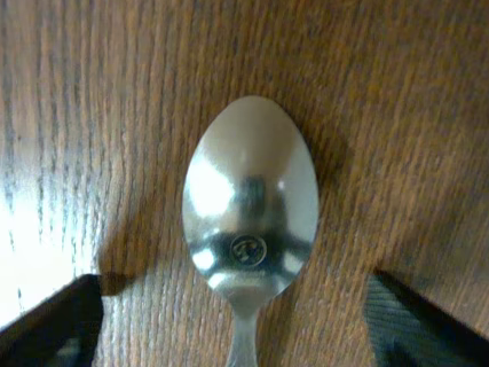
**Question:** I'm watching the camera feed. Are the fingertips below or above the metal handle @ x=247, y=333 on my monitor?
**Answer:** In the picture, the fingertips are above the metal handle @ x=247, y=333.

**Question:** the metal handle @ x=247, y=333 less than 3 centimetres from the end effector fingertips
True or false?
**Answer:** true

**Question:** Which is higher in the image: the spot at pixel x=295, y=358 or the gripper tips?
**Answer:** In the image, the gripper tips appear higher than the spot at pixel x=295, y=358.

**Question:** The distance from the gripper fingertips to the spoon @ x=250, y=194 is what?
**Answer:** The fingertips are 35 millimetres from the spoon @ x=250, y=194.

